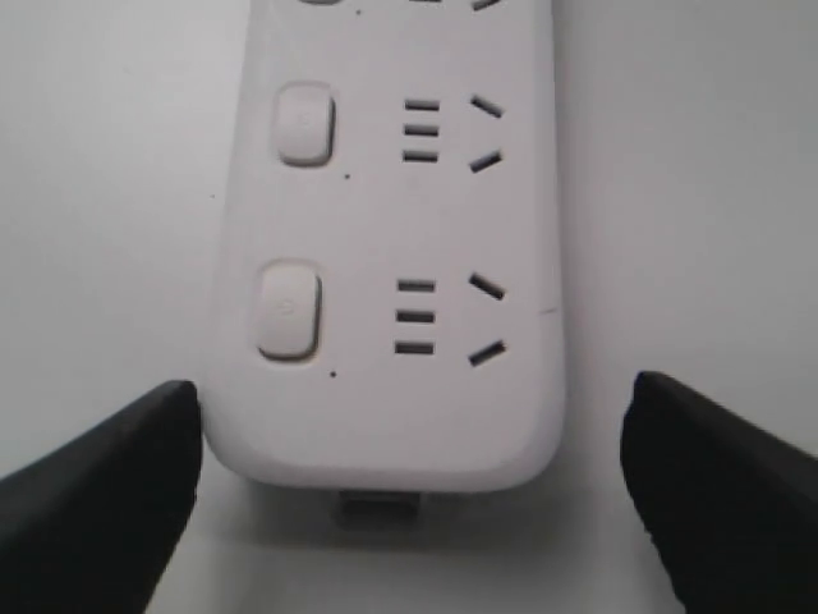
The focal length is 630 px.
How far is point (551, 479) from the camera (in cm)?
14.4
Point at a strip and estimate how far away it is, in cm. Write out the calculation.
Pixel: (395, 256)
Endpoints: (220, 263), (560, 263)
Size in pixels = 560 − 220 = 340 px
Actual size ≈ 7.0 cm
Distance from the camera = focal length × actual size ÷ size in pixels = 630 × 7.0 ÷ 340 = 13.0 cm
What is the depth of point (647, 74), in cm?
17.7
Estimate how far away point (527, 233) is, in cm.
13.1
